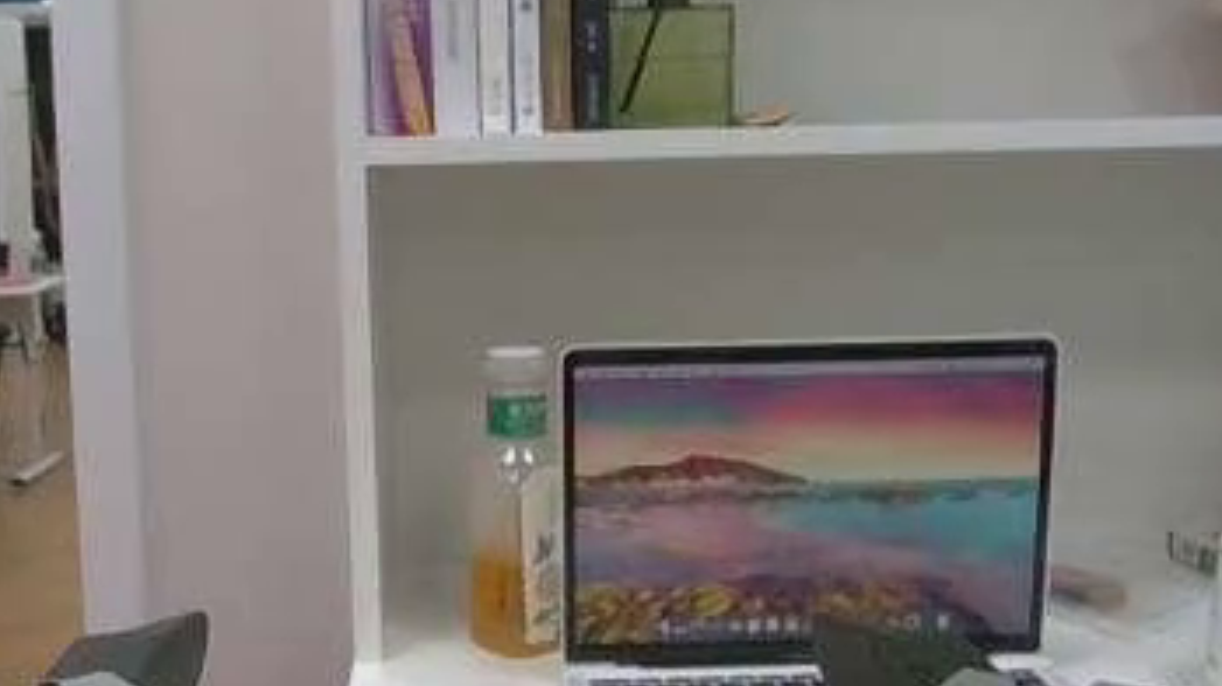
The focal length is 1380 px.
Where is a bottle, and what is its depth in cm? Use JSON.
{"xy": [519, 484], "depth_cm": 89.3}
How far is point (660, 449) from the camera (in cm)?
83.6
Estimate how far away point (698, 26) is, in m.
0.966
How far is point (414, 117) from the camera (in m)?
0.923
